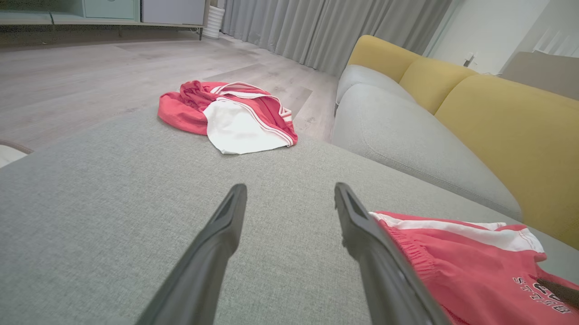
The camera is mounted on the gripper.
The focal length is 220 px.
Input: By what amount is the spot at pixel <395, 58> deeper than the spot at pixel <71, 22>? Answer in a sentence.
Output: Taking the spot at pixel <71, 22> as the reference, the spot at pixel <395, 58> is farther away by 1177 millimetres.
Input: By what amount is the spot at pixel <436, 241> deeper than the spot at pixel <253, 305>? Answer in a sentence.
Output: Taking the spot at pixel <253, 305> as the reference, the spot at pixel <436, 241> is farther away by 54 millimetres.
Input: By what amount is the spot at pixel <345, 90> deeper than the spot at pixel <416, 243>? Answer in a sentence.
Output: Taking the spot at pixel <416, 243> as the reference, the spot at pixel <345, 90> is farther away by 1440 millimetres.
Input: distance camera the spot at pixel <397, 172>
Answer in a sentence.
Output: The image puts the spot at pixel <397, 172> at a depth of 456 millimetres.
